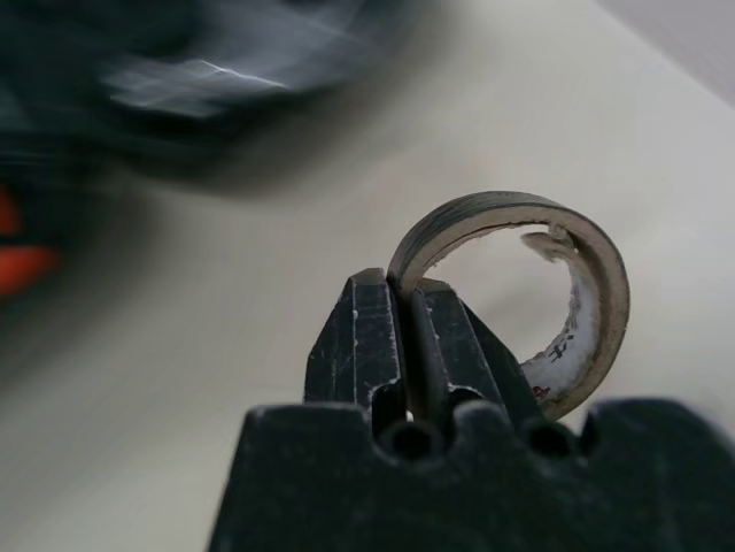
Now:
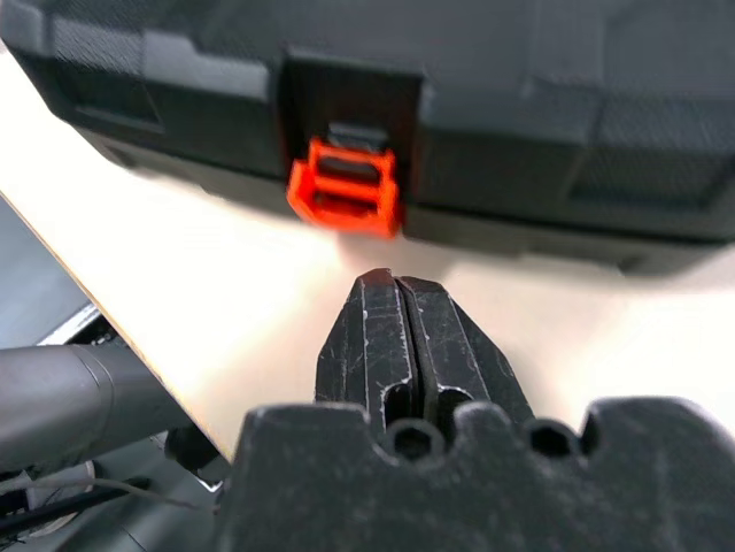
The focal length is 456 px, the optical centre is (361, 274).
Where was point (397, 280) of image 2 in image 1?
on the gripper
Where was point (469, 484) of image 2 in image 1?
on the gripper
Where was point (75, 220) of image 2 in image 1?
out of view
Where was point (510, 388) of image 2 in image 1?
on the gripper
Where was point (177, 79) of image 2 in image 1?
out of view
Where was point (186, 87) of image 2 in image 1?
out of view
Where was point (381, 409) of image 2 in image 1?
on the gripper
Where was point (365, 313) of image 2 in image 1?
on the gripper
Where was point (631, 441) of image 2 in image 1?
on the gripper
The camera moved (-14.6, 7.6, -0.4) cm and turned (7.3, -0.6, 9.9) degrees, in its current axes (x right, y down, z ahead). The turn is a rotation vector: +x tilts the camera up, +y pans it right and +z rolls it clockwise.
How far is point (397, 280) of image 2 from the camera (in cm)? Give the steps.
In image 1: it moves with the camera, so can't triangulate
Estimated depth ≈ 9.2 cm
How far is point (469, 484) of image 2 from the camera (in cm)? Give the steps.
In image 1: it moves with the camera, so can't triangulate
Estimated depth ≈ 4.6 cm
